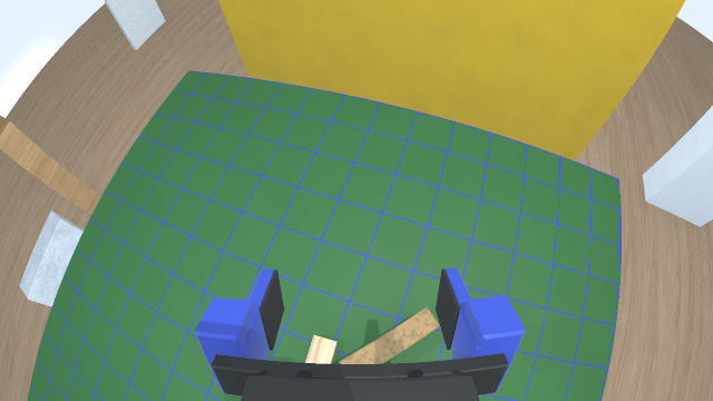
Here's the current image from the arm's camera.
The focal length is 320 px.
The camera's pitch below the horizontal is 64°.
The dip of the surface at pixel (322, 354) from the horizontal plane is 0°.
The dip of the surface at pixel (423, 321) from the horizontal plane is 0°.
